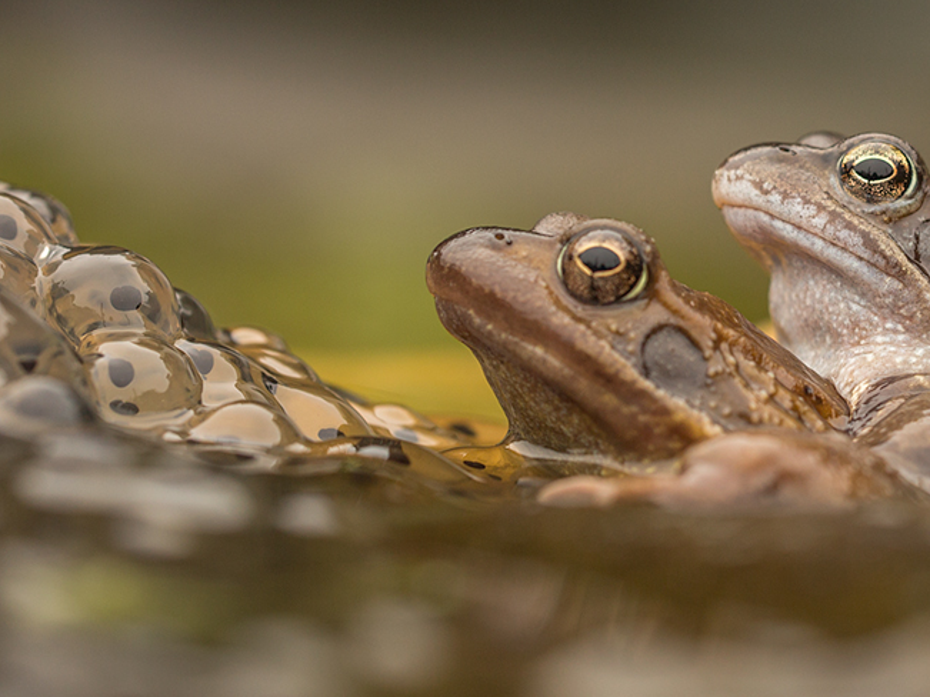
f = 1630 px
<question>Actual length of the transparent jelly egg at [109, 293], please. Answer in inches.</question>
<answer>About 0.4 in</answer>
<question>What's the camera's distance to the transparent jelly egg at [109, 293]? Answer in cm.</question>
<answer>About 12.2 cm</answer>
